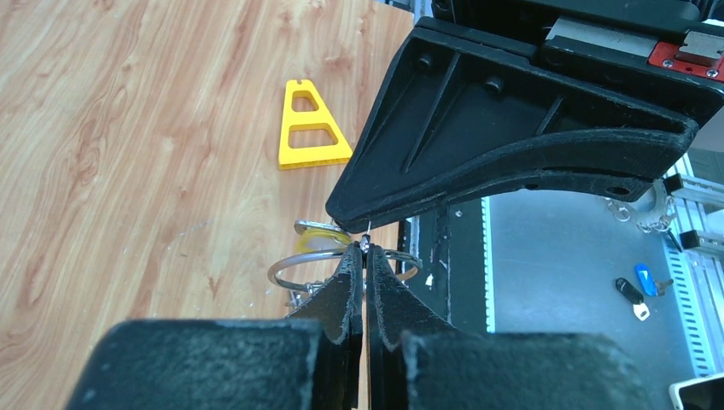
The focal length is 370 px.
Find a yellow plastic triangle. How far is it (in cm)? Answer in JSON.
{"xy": [297, 120], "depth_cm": 48.2}
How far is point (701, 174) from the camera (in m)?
0.686
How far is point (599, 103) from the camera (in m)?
0.114
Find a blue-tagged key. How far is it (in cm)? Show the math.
Position in the image: (647, 281)
Edge pixels: (640, 264), (653, 296)
Size in the image = √((653 - 640)² + (296 - 264)²) = 35 px
Actual size ≈ 5.0 cm
Depth = focal length × actual size / size in the image = 370 × 5.0 / 35 = 52.9 cm
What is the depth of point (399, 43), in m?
0.602
